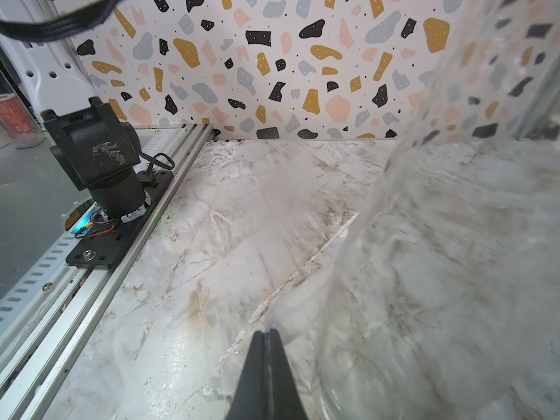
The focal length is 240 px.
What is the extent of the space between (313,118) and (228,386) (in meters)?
0.524

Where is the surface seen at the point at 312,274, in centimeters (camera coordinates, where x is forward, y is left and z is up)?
(28.1, -3.7, -7.1)

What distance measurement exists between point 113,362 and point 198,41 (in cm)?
54.3

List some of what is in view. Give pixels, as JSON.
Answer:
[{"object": "bottle", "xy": [445, 254]}]

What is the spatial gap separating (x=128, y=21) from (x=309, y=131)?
0.447 meters

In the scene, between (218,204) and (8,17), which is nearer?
(8,17)

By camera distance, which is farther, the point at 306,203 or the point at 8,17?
the point at 306,203

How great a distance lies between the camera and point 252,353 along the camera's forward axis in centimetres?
7.9

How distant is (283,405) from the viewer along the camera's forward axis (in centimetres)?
6.1

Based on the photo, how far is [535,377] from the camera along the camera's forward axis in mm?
208

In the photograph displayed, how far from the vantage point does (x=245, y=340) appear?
0.751 feet

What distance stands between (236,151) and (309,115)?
0.671ft

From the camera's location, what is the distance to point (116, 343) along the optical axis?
0.226 metres

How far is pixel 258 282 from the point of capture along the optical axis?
27.3 cm

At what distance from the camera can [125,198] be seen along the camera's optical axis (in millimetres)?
319

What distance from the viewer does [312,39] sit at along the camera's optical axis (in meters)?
0.478

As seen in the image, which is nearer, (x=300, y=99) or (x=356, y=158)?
(x=356, y=158)

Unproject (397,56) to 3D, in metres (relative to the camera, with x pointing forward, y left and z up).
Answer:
(0.491, -0.236, 0.290)
